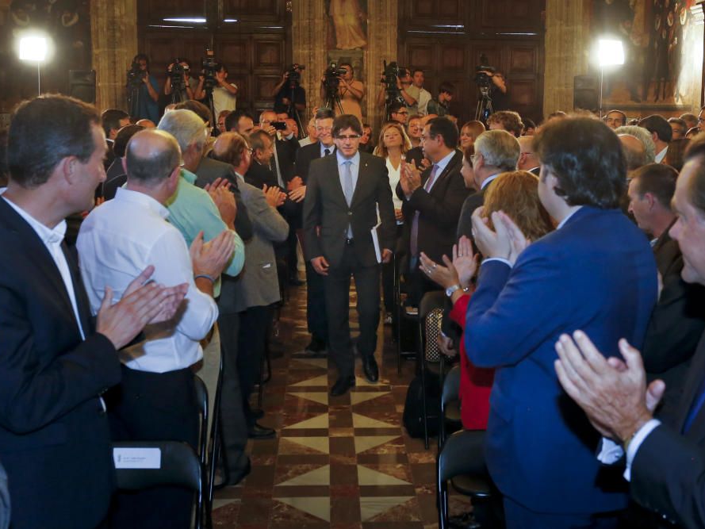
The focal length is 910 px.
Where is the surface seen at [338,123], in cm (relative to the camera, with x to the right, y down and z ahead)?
(-10, -100, 650)

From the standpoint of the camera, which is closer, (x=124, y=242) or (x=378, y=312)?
(x=124, y=242)

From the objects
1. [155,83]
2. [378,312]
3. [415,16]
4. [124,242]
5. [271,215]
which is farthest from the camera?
[415,16]

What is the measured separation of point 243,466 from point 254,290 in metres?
1.10

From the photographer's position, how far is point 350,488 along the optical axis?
4.75 meters

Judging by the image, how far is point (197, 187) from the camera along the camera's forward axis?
4371 mm

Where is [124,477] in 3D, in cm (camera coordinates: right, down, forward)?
(-74, 69, 295)

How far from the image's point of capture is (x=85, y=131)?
8.20ft

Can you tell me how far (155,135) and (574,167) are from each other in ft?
5.27

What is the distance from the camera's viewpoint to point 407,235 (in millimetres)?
6969

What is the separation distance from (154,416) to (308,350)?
4115mm

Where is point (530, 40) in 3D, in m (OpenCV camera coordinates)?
(3.08, -3.88, 15.88)

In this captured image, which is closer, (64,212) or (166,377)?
(64,212)

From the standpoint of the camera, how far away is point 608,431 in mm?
1783

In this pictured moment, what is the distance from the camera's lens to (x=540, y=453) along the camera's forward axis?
8.24ft

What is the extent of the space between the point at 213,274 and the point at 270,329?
275cm

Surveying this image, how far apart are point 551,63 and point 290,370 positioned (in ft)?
34.1

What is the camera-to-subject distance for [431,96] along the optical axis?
14243mm

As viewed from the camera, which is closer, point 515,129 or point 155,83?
point 515,129

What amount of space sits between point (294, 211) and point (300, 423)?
272 cm

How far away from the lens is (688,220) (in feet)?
6.22

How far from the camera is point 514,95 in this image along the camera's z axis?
628 inches

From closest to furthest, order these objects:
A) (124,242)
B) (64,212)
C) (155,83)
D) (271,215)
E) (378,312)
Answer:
(64,212), (124,242), (271,215), (378,312), (155,83)
